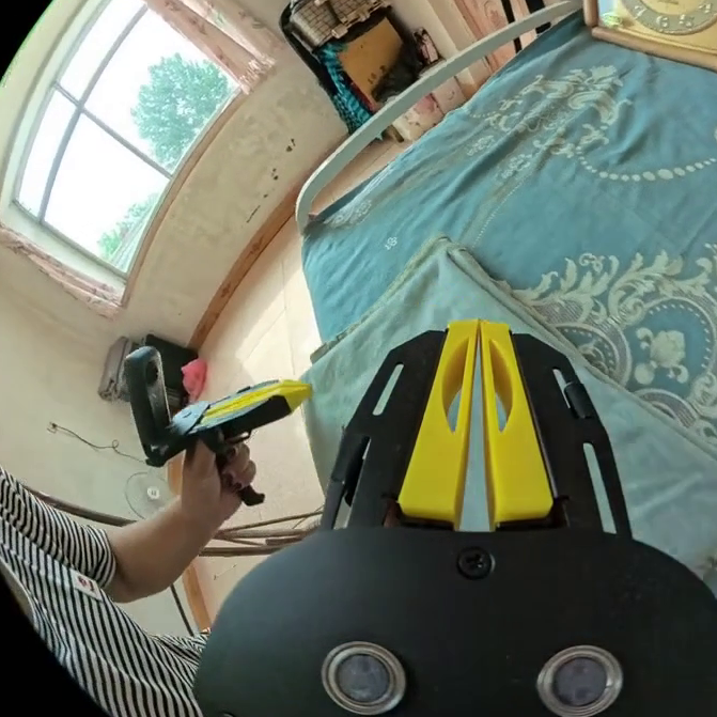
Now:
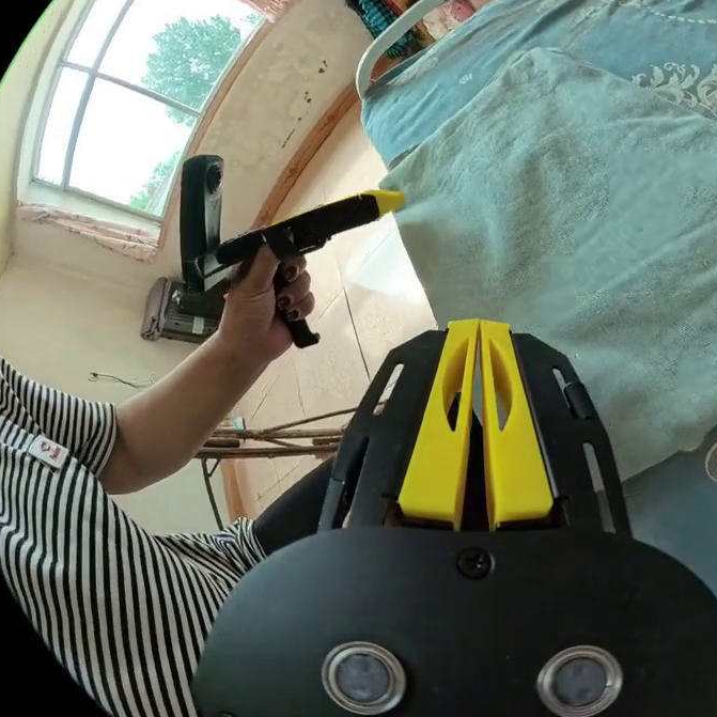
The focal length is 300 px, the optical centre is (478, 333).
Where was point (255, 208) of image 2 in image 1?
[218, 279]
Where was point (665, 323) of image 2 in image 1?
hidden
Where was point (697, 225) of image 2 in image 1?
hidden
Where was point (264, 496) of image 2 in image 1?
[220, 576]
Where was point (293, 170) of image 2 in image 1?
[256, 246]
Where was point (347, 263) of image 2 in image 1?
[301, 358]
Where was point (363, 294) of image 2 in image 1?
hidden
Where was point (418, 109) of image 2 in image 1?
[346, 270]
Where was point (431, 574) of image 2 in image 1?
on the gripper
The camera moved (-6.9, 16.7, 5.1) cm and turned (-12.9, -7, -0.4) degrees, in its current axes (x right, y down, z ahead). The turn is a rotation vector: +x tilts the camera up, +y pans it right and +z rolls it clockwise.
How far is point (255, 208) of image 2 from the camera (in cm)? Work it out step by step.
Match in image 1: (218, 279)
Lens distortion: too large to triangulate
Depth by eye ≈ 247.0 cm
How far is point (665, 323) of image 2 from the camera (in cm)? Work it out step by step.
Match in image 1: hidden, so can't triangulate
Depth by eye ≈ 20.1 cm
